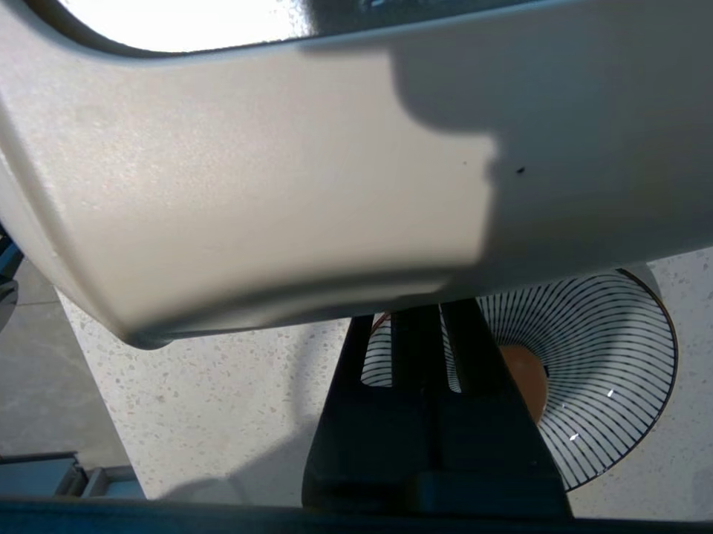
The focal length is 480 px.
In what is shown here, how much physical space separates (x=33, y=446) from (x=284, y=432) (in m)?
1.69

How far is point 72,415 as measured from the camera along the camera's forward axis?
153.3 centimetres

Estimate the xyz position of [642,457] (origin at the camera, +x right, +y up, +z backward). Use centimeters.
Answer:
(20.3, -13.5, -33.3)

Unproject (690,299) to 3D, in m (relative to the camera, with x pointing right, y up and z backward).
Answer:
(0.194, -0.019, -0.273)

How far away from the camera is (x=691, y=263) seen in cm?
26.2

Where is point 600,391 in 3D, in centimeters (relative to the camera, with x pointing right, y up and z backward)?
(14.6, -7.5, -28.2)

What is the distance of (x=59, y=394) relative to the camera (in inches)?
59.12

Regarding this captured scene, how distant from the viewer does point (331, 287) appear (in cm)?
6.7

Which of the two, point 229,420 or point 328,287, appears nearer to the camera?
point 328,287

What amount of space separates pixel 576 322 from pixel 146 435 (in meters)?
0.27

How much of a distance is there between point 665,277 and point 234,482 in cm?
29.7

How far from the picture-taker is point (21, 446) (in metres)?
1.56

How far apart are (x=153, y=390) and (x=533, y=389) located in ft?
0.70

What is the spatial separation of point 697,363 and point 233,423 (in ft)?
0.96

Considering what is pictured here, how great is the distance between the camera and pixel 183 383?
0.916 ft

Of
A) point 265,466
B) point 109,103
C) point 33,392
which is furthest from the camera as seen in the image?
point 33,392

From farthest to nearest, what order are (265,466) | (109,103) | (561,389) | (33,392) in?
(33,392), (265,466), (561,389), (109,103)

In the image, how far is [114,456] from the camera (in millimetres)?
1600

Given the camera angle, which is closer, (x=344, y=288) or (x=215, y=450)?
(x=344, y=288)

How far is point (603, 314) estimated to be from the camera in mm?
256

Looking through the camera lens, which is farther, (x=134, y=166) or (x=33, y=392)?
(x=33, y=392)

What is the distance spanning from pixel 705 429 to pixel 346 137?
38.3 centimetres

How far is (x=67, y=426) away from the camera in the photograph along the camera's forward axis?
1548 millimetres
